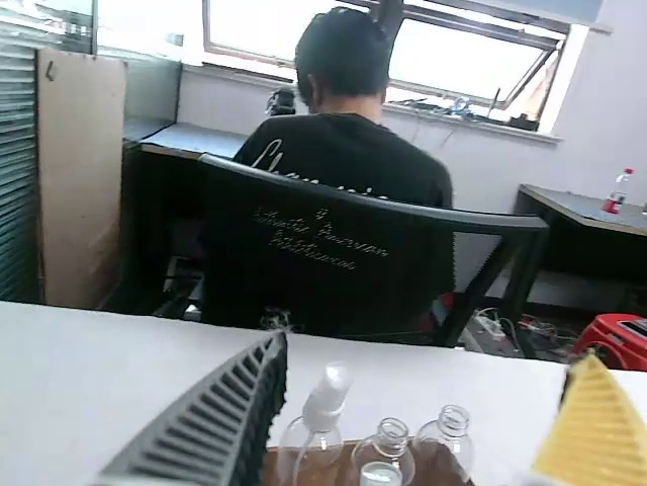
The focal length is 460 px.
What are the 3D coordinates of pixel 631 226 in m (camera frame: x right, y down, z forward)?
(1.428, -0.086, 2.126)

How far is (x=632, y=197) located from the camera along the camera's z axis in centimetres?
282.8

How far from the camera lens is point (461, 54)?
263.6 centimetres

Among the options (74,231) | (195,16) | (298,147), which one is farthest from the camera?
(195,16)

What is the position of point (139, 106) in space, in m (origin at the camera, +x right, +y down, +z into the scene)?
(-0.777, -0.579, 1.925)

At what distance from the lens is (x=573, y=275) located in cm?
293.9

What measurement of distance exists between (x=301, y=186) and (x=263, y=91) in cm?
208.4

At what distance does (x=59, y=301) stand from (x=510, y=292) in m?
2.709

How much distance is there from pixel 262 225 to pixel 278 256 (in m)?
0.062

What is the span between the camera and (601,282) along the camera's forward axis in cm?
293.0

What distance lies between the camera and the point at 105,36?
148.1 cm

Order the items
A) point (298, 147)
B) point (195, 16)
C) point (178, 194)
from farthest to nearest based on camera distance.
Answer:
point (195, 16) → point (178, 194) → point (298, 147)

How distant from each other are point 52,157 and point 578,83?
270.5cm

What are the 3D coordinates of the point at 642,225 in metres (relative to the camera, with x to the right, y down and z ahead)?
(1.509, -0.092, 2.167)

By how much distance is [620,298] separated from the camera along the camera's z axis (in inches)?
116.38

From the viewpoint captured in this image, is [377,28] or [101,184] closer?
[377,28]

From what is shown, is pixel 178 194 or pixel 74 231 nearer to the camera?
pixel 74 231

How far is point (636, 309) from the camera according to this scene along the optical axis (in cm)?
283.1

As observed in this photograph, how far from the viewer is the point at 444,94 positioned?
2715mm

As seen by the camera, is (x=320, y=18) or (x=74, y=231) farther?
(x=74, y=231)

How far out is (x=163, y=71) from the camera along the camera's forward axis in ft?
7.231

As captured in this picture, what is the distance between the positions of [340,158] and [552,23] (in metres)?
2.328

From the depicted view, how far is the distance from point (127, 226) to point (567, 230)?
2479 mm
